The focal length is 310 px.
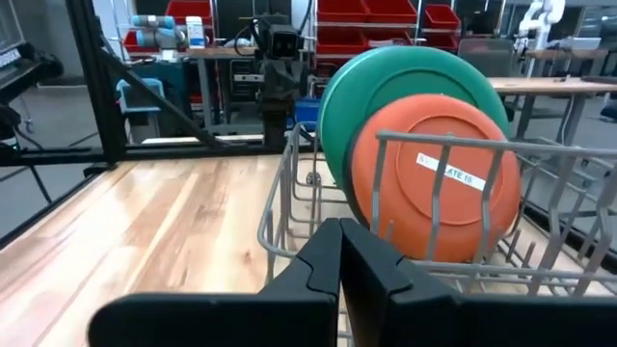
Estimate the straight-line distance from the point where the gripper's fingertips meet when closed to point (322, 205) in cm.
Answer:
36.4

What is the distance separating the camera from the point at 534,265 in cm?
36.3

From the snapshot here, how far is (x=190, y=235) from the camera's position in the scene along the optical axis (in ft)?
1.39

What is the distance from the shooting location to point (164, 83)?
7.888 ft

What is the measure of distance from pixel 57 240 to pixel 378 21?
12.424 ft

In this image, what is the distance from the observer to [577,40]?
2.99 meters

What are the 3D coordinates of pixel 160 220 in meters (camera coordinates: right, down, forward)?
(-0.223, 0.067, 0.460)

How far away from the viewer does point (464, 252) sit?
30.4cm

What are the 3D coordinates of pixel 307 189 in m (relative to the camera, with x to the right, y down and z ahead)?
(-0.006, 0.025, 0.545)

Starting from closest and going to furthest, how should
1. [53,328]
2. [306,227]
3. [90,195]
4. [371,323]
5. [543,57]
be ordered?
1. [371,323]
2. [53,328]
3. [306,227]
4. [90,195]
5. [543,57]

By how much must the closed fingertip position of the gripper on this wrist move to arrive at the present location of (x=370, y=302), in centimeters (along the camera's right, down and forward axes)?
(0.3, 1.0, -4.0)

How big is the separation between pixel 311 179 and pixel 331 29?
341.1cm

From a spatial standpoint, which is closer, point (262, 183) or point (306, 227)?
point (306, 227)

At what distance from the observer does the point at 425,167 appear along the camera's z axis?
0.31 metres

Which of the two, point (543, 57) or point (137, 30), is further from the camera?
point (543, 57)

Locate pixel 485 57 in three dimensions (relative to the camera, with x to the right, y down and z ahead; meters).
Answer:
(1.705, -1.148, 3.008)

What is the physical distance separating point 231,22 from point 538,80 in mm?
3271

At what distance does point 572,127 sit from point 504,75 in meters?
0.75

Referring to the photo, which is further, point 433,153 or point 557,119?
point 557,119

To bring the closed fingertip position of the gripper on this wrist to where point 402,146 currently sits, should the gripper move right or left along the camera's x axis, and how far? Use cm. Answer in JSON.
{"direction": "right", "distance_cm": 8.0}

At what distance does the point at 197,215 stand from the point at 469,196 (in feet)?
1.23

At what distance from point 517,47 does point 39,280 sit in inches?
148.28

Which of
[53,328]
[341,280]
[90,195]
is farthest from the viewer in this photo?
[90,195]

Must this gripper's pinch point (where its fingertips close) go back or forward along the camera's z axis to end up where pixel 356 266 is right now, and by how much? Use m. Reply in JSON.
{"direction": "back", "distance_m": 0.030}

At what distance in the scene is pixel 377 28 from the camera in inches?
139.40

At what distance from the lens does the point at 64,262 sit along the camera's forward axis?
0.37 m

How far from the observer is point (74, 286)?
1.089 ft
